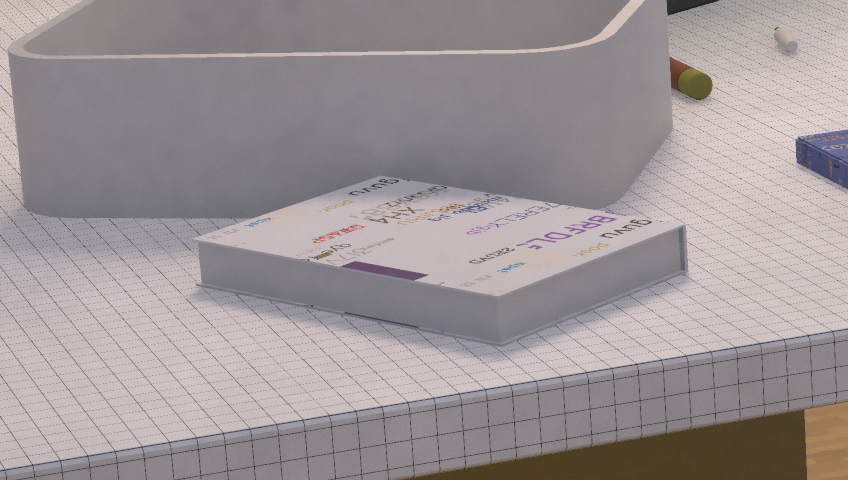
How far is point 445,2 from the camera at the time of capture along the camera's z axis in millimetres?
1659

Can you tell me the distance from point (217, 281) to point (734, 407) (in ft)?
0.800

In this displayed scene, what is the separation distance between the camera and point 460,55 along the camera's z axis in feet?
4.811

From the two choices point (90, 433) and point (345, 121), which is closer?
point (90, 433)

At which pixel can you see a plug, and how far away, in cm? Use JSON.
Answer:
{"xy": [785, 39], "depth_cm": 176.1}

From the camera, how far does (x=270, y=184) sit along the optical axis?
1.506m

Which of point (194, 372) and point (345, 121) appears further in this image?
point (345, 121)

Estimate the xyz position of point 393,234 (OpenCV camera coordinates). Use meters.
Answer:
(-0.013, -0.002, 1.391)

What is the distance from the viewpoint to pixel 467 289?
130.5 cm

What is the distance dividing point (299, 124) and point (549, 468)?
1.027 metres

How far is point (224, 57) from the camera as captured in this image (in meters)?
1.495

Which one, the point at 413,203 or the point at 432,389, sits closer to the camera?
the point at 432,389

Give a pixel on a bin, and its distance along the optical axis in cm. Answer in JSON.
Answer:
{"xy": [334, 102], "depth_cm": 148.7}

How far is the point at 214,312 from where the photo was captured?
1.372 metres

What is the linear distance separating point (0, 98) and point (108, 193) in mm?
281

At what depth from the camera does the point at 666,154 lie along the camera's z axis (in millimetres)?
1573

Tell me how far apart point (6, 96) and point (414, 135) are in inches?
15.08

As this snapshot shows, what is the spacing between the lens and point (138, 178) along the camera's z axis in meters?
1.521

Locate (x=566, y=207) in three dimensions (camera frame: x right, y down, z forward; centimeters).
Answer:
(6.0, -1.4, 141.3)
